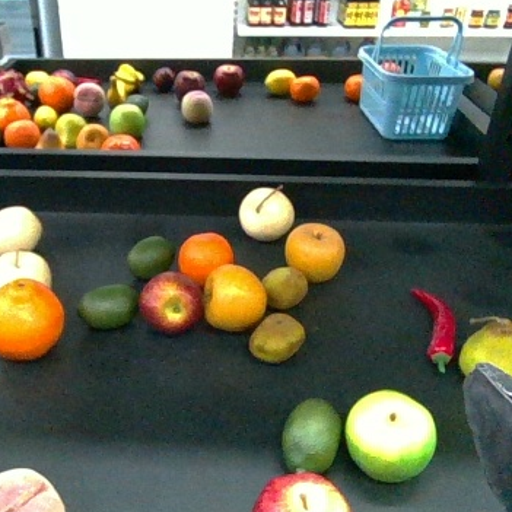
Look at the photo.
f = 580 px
Operator: Hit the dark green fruit located at (110, 305) from its right side, as seen in the image: would it move toward the picture's middle?
Robot: No
Operator: A mislabeled point sits on the dark green fruit located at (110, 305) although it was supposed to mark the green apple located at (388, 428). Is the mistake an offset to the left or right?
Robot: Left
Operator: In a selfie-style mirrored version of this photo, is the green apple located at (388, 428) on the right side?
Robot: No
Operator: If paint floods the photo upward from the bottom, does the dark green fruit located at (110, 305) stay clear of it longer than the green apple located at (388, 428)?
Robot: Yes
